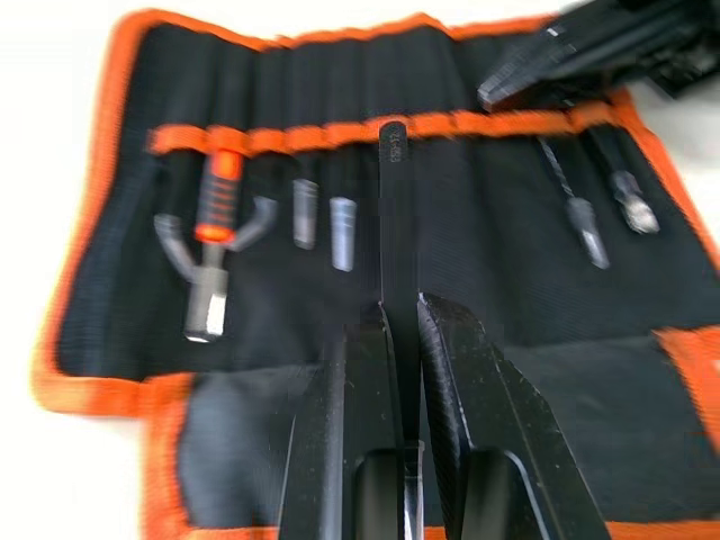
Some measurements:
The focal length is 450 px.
What depth would a depth sensor at the camera report for the point at (333, 286) (m)? Return JSON.
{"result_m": 0.14}
Relative to the point at (684, 479), how far back does the point at (345, 138) sit (m)? Return JSON.
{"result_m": 0.06}
From the point at (586, 146), how far is the point at (596, 433) (m)? Return JSON.
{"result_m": 0.11}
